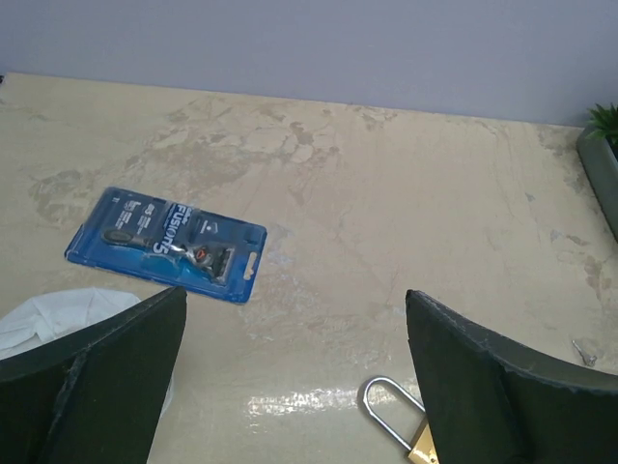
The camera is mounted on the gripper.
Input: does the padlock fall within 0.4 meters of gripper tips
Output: yes
